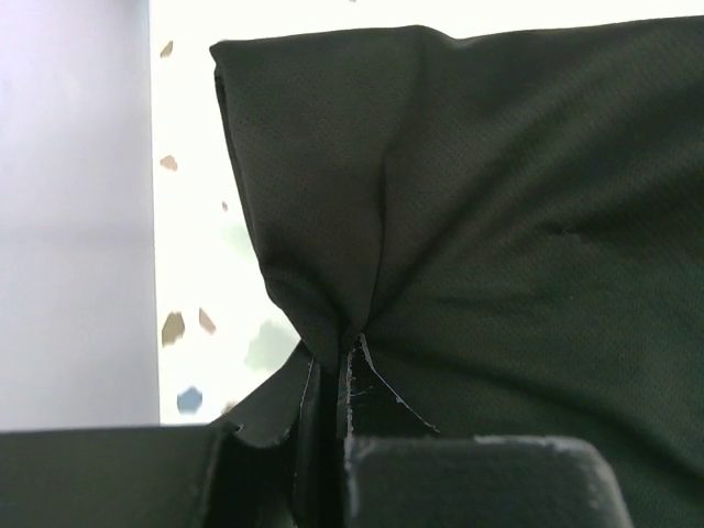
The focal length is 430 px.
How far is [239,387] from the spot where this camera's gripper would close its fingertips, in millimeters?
72

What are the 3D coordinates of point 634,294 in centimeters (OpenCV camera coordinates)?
(8.8, 0.9, 13.6)

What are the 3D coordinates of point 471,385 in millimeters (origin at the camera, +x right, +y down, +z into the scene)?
(39, 41, 147)

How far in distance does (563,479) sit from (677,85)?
0.441 feet

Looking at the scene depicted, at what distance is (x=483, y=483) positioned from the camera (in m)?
0.03

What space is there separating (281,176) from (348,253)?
1.23 inches

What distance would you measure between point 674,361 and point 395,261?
3.73 inches

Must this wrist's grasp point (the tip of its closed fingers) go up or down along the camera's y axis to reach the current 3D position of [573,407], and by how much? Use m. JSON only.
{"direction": "down", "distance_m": 0.022}

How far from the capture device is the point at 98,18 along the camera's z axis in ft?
0.65

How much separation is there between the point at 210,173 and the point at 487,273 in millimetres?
128

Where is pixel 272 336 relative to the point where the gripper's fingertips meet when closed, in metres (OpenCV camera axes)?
(-0.030, 0.006, 0.040)

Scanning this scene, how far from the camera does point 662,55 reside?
0.392 ft

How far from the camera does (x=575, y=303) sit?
140mm

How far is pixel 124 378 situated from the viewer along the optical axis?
0.20 m

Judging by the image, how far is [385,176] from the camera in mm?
142

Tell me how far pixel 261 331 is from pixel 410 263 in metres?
0.08

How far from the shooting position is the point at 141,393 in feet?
0.67

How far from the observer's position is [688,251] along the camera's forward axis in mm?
131

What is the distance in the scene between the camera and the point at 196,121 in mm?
192

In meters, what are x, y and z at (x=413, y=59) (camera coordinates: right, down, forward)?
(0.017, -0.067, 0.137)

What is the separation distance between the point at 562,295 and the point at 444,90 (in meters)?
0.08

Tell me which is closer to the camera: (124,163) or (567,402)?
(567,402)

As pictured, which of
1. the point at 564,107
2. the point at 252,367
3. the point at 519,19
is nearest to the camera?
the point at 564,107

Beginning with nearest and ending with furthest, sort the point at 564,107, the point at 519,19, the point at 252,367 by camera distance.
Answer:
the point at 564,107 < the point at 519,19 < the point at 252,367

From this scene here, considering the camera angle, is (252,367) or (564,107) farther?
(252,367)

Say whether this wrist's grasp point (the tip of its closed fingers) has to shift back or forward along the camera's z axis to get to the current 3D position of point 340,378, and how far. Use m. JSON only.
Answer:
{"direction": "back", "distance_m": 0.050}

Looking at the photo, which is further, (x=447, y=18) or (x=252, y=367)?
(x=252, y=367)
